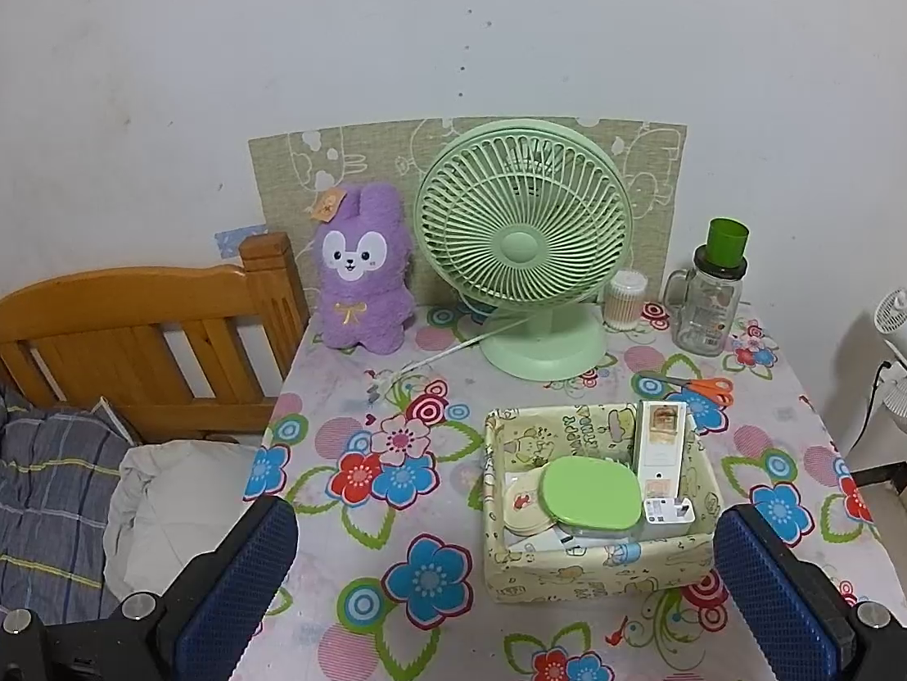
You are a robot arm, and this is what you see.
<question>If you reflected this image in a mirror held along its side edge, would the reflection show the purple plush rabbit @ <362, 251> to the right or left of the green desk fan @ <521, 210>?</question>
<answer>right</answer>
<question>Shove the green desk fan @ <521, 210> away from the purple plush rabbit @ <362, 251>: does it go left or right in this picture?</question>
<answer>right</answer>
